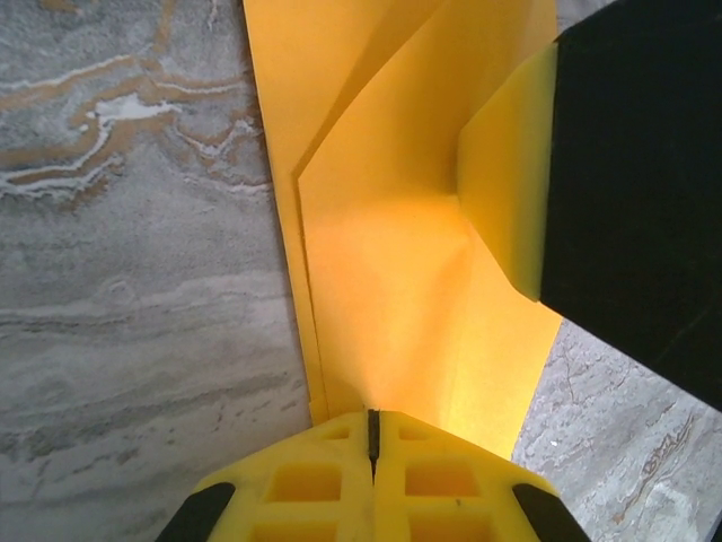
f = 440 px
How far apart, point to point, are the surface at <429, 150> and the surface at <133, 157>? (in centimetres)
around 5.7 centimeters
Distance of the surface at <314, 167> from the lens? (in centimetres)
around 8.2 centimeters
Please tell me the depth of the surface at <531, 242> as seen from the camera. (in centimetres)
around 6.4 centimeters
